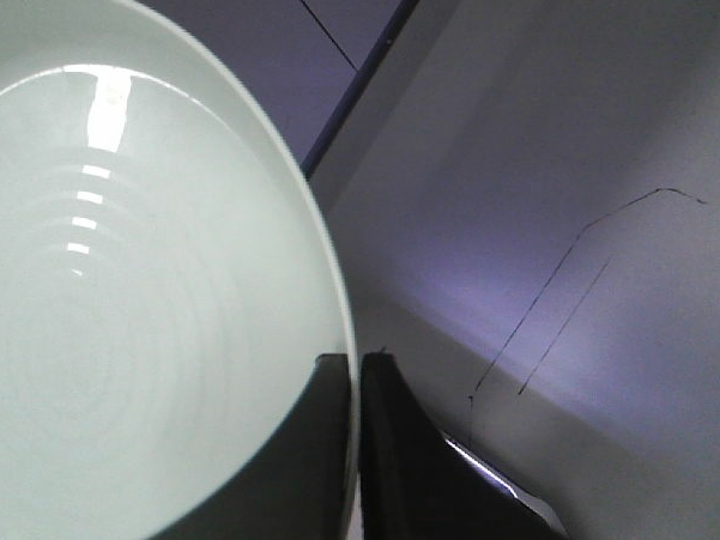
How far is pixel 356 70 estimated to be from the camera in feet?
4.12

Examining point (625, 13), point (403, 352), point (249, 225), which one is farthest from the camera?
point (403, 352)

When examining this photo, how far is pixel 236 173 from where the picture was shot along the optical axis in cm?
14.0

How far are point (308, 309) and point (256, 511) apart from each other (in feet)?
0.23

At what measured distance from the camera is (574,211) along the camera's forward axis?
37.59 inches

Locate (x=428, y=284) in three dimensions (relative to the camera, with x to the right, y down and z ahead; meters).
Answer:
(0.115, 0.024, 0.999)

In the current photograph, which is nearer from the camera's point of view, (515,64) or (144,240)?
(144,240)

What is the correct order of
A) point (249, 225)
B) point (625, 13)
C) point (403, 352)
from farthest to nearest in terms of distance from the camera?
point (403, 352) → point (625, 13) → point (249, 225)

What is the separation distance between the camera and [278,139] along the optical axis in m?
0.13

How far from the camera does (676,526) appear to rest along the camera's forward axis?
0.85 meters

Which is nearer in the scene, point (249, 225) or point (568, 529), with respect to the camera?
point (249, 225)

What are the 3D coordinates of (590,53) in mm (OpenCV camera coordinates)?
(384, -363, 983)

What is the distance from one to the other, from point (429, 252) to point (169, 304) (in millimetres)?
854

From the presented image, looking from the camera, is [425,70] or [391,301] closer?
[391,301]

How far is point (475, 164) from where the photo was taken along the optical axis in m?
0.97

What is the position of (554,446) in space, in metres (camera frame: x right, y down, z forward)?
(0.360, 0.327, 1.117)

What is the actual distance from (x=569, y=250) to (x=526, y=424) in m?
0.37

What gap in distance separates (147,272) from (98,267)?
14 mm

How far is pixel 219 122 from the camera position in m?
0.14

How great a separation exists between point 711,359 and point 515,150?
0.48 m

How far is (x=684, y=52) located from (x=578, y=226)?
329mm

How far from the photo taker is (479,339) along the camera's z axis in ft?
3.95

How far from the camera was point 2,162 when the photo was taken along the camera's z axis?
0.15 meters
